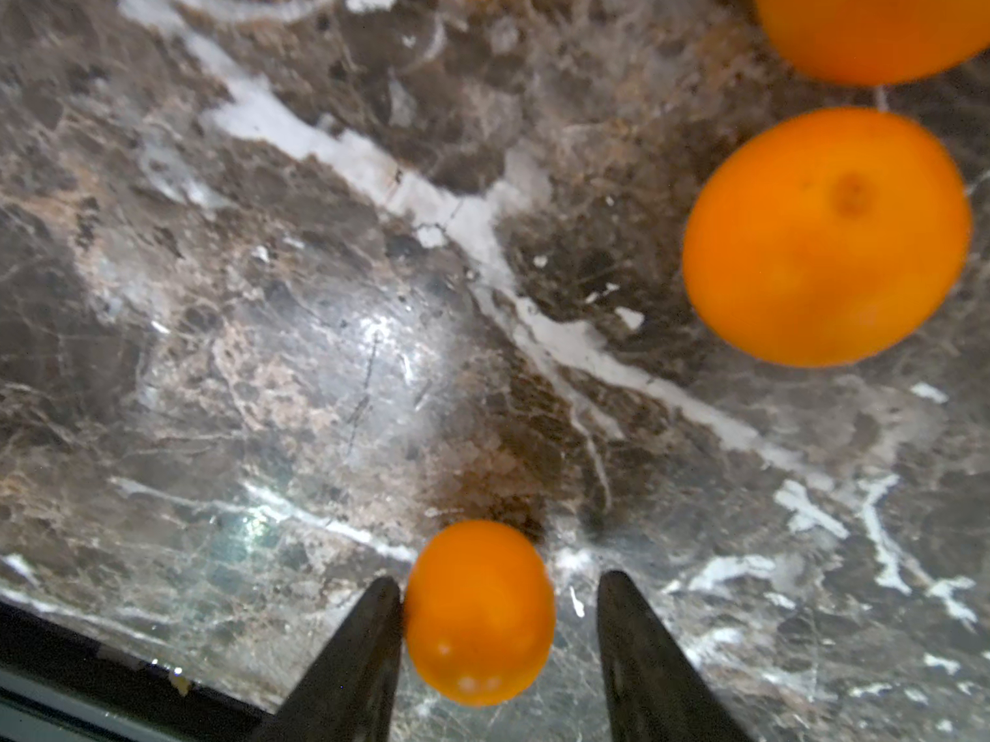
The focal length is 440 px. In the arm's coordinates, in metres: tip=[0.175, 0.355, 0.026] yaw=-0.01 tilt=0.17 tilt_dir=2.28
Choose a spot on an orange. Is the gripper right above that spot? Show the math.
Orange: pixel (479, 627)
Where the gripper would land: (502, 599)
Error right in the image ≈ -0.004 m
Error up in the image ≈ 0.006 m, after correcting for the viewing angle (in raw pixels, the point is below the landing spot)
Image right, in the arm's axes = (cos(yaw), sin(yaw)) = (cos(-0.01), sin(-0.01)) = (1.000, -0.010)
Image up, in the arm's axes = (-sin(yaw), cos(yaw)) = (0.010, 1.000)
Move = error right * image right + error up * image up = -0.004 * (1.000, -0.010) + 0.006 * (0.010, 1.000) = (-0.004, 0.006) m
New position = tip + move = (0.175, 0.355) + (-0.004, 0.006) = (0.171, 0.361) m
Length of the move = sqrt((-0.004)^2 + 0.006^2) = 0.007 m
Lined up (within 0.02 m)? 0.007 < 0.02, so yes
